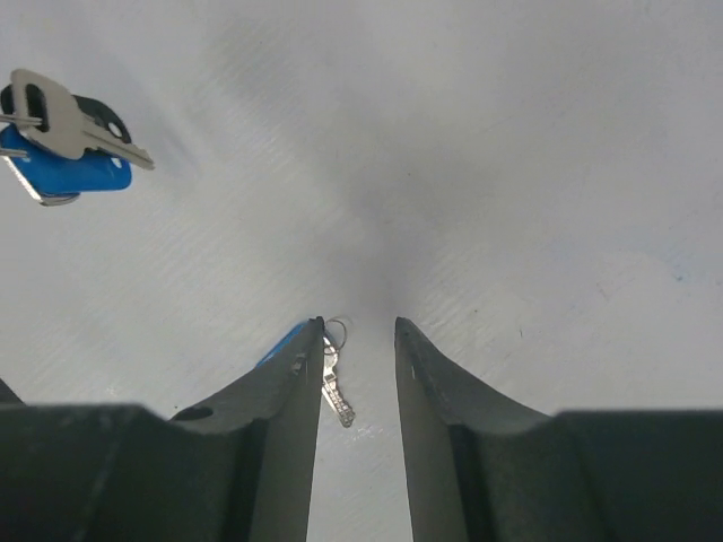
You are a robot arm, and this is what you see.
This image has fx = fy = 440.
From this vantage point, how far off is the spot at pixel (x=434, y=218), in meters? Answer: 0.212 m
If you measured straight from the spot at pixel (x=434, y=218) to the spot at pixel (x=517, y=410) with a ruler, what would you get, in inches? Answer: 5.7 in
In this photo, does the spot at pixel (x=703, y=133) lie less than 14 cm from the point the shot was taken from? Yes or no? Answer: No
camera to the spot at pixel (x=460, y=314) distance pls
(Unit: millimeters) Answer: 218 mm
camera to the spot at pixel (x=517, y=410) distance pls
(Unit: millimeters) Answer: 77 mm
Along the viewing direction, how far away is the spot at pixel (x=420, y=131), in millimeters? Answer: 208 mm
